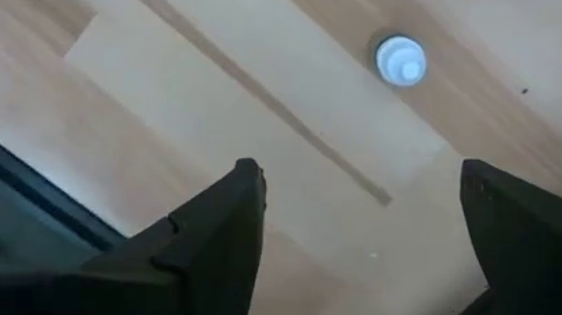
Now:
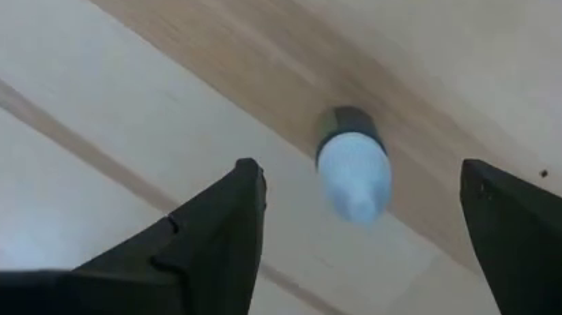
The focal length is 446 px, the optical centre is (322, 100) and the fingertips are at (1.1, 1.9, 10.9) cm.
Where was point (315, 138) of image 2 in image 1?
[367, 50]
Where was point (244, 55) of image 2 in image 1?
out of view
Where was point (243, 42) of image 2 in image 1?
out of view
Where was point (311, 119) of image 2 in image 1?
[367, 36]
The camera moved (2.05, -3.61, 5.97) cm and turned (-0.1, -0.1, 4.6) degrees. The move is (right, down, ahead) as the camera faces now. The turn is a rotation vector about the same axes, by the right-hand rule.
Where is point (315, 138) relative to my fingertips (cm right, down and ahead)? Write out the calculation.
Match in image 1: (367, 50)
Lens distortion: small
With the camera's turn undone = (367, 50) rotated by (0.1, 0.1, -4.6) degrees = (364, 46)
Parallax in y = 46 - 138 = -92 px
Pixels from centre = 46 - 100 = -54 px
Depth = (focal length * move down - pixels from centre * move ahead) / parallax = (446 * (-3.61) - (-54) * 5.97) / (-92) = (-1610.06 - (-322.38)) / (-92) = -1287.68 / (-92) = 14.0 cm
Right of the camera = (x - centre x) * depth / focal length = (315 - 322) * 14.0 / 446 = -0.2 cm
Down from the camera = (y - centre y) * depth / focal length = (138 - 100) * 14.0 / 446 = 1.2 cm
From the fingertips = (right, down, depth) - fingertips = (-0.2, 1.2, 14.0) - (1.1, 1.9, 10.9) = (-1.3, -0.7, 3.1) cm
Between the fingers? no
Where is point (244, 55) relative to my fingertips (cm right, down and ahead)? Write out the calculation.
Match in image 1: out of view, so can't triangulate
Depth ~ 13.3 cm
Right of the camera = (x - centre x) * depth / focal length = (244 - 322) * 13.3 / 446 = -2.3 cm
Down from the camera = (y - centre y) * depth / focal length = (55 - 100) * 13.3 / 446 = -1.3 cm
From the fingertips = (right, down, depth) - fingertips = (-2.3, -1.3, 13.3) - (1.1, 1.9, 10.9) = (-3.4, -3.2, 2.4) cm
Between the fingers? no
